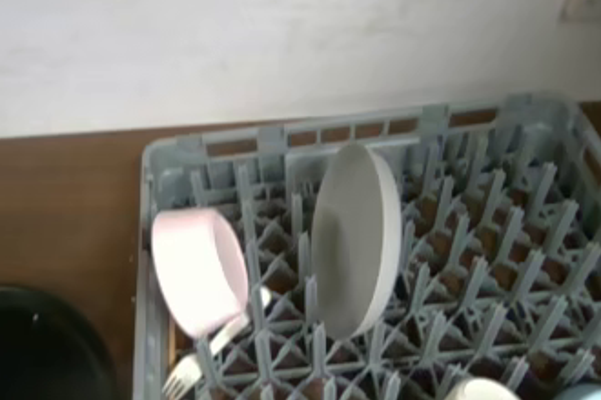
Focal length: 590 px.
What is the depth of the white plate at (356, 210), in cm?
55.3
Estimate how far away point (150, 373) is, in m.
0.534
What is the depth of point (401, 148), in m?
0.704
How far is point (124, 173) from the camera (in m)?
0.817
